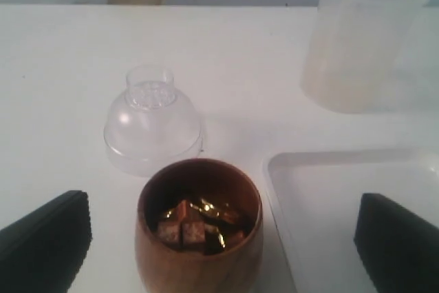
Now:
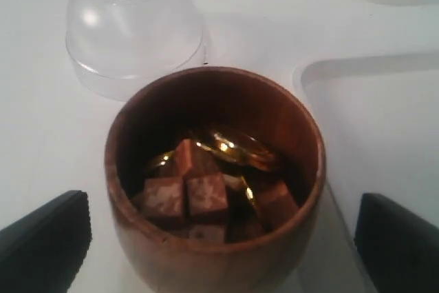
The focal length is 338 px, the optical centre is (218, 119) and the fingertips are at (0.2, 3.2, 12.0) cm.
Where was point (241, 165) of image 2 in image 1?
[216, 219]
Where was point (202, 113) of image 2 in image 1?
[195, 185]
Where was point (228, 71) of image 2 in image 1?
[212, 162]
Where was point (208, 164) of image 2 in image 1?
[195, 216]
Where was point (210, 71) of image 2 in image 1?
[201, 161]
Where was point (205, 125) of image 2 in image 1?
[197, 194]
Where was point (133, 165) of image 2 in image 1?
[150, 216]
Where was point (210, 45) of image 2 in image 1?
[206, 137]
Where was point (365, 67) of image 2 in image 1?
[318, 159]
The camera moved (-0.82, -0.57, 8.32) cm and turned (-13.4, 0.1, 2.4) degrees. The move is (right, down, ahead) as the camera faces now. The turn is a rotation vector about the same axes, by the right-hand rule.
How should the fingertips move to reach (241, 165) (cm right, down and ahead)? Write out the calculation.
In image 1: (216, 219)
Lens distortion: small
Corrected for the turn = (216, 219) rotated by (13.4, -0.1, -2.4) degrees = (218, 137)
Disparity in y = 137 - 165 = -28 px
Pixels from centre = 137 - 119 = 18 px
Depth = (focal length × move down - pixels from centre × move ahead) / disparity = (338 × (-0.57) - 18 × 8.32) / (-28) = (-192.66 - 149.76) / (-28) = -342.42 / (-28) = 12.2 cm
Right of the camera = (x - centre x) × depth / focal length = (241 - 218) × 12.2 / 338 = 0.8 cm
Down from the camera = (y - centre y) × depth / focal length = (165 - 119) × 12.2 / 338 = 1.7 cm
From the fingertips = (right, down, depth) - fingertips = (0.8, 1.7, 12.2) - (0.2, 3.2, 12.0) = (0.6, -1.5, 0.2) cm
If I closed now, would that point be between the fingertips? maybe
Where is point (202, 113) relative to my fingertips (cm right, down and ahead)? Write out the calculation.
In image 1: (195, 185)
Lens distortion: small
Corrected for the turn = (195, 185) rotated by (13.4, -0.1, -2.4) degrees = (196, 106)
Disparity in y = 106 - 113 = -7 px, too small to triangulate
Depth ≈ 13.2 cm
Right of the camera = (x - centre x) × depth / focal length = (202 - 218) × 13.2 / 338 = -0.6 cm
Down from the camera = (y - centre y) × depth / focal length = (113 - 119) × 13.2 / 338 = -0.2 cm
From the fingertips = (right, down, depth) - fingertips = (-0.6, -0.2, 13.2) - (0.2, 3.2, 12.0) = (-0.8, -3.4, 1.2) cm
If I closed now, would that point be between the fingertips? no
